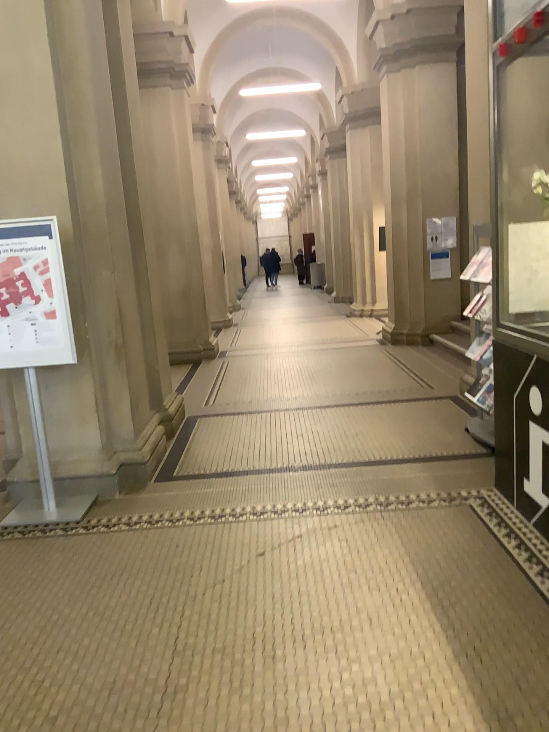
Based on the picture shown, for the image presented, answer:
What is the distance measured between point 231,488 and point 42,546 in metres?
1.21

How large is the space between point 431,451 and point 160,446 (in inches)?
79.7

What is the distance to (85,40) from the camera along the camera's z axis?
396 cm

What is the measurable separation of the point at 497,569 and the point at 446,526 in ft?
1.58

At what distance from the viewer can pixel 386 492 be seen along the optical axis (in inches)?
149

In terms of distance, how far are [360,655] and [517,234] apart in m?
2.50

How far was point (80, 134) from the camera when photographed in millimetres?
3900

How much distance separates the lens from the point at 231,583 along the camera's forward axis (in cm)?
285

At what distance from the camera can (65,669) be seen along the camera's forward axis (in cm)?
231

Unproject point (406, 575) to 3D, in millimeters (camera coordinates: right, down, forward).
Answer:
(613, 1001, 2799)

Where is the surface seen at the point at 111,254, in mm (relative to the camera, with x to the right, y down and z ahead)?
(-1091, -698, 4090)

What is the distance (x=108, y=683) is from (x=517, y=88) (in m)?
4.31

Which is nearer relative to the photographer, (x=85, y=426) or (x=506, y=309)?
(x=506, y=309)

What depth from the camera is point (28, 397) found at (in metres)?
3.75

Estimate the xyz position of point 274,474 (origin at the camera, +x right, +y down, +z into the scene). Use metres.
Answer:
(0.01, 0.82, 4.27)

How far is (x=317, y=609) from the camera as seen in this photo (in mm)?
2588

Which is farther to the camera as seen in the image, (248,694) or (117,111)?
(117,111)

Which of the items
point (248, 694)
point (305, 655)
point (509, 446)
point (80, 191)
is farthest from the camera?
point (80, 191)

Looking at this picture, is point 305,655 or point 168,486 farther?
point 168,486

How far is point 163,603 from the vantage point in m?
2.72

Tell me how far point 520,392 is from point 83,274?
274 centimetres

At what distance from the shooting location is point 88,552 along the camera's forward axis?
329 centimetres

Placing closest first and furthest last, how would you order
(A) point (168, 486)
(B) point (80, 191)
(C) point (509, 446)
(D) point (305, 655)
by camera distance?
(D) point (305, 655)
(C) point (509, 446)
(B) point (80, 191)
(A) point (168, 486)
